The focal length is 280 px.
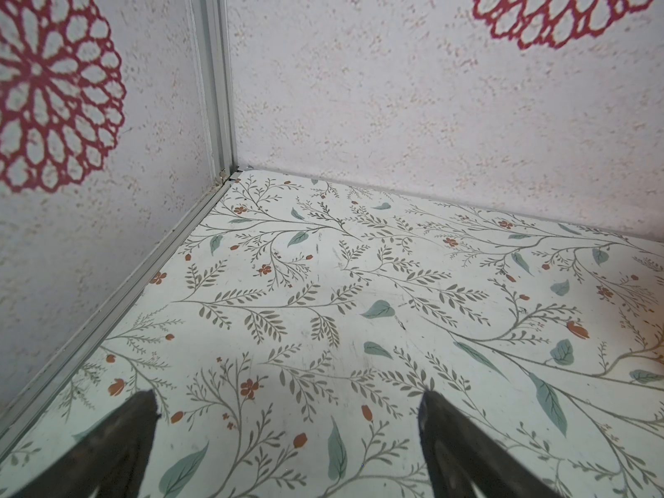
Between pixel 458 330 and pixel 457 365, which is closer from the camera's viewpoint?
pixel 457 365

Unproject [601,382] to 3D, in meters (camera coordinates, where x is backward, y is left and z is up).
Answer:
(-0.253, -0.202, -0.095)

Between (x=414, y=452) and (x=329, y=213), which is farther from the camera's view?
(x=329, y=213)

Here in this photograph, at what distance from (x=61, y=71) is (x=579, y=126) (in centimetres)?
55.1

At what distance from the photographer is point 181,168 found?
0.367m

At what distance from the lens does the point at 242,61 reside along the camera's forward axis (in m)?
0.385

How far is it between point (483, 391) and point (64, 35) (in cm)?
41.6

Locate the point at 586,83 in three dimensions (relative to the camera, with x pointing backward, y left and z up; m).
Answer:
(-0.366, -0.282, 0.175)

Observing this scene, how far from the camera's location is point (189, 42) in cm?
33.9

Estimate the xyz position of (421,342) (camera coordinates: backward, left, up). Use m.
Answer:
(-0.249, -0.072, -0.073)

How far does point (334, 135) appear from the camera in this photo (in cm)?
43.1

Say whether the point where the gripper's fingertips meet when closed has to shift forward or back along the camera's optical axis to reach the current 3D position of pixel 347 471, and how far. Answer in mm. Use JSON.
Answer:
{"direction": "forward", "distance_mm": 82}

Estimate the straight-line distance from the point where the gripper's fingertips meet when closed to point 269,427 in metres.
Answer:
0.112

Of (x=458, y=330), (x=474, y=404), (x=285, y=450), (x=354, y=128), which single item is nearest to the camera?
(x=285, y=450)

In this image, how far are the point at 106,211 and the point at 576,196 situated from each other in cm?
59.6

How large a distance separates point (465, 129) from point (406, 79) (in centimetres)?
10.3

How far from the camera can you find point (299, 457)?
0.574 feet

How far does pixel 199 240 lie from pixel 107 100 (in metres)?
0.154

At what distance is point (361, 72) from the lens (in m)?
0.379

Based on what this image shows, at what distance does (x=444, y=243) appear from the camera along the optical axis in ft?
1.158

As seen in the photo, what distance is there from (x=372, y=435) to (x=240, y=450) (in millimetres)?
87

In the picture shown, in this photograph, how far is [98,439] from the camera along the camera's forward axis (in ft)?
0.204

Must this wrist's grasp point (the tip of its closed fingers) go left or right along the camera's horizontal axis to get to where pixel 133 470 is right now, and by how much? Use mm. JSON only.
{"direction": "left", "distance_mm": 41}

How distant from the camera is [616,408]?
23.9 cm

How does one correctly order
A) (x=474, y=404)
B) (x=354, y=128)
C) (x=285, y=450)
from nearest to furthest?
1. (x=285, y=450)
2. (x=474, y=404)
3. (x=354, y=128)

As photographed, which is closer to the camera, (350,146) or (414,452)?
(414,452)

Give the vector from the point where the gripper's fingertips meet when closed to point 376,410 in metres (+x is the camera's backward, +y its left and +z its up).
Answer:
(-0.110, -0.046, -0.055)
